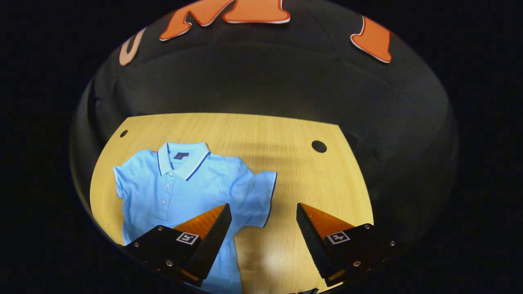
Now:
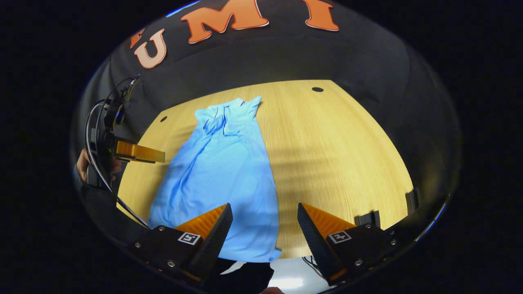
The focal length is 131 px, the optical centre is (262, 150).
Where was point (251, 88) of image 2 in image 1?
[229, 118]
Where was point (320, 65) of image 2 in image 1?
[337, 106]
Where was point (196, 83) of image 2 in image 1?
[163, 95]
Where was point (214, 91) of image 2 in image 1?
[183, 110]
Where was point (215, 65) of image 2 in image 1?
[186, 77]
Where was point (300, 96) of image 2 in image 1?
[293, 160]
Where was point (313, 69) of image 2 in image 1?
[324, 109]
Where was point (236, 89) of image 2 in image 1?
[210, 114]
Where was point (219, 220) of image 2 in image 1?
on the gripper
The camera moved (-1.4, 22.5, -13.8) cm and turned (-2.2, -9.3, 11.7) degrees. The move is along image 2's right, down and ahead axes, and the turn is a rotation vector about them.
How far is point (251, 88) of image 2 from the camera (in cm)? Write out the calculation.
In image 1: (229, 118)
Lens distortion: too large to triangulate
Estimated depth ~ 57.1 cm
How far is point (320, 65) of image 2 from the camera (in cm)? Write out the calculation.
In image 1: (337, 106)
Lens distortion: too large to triangulate
Estimated depth ~ 45.5 cm
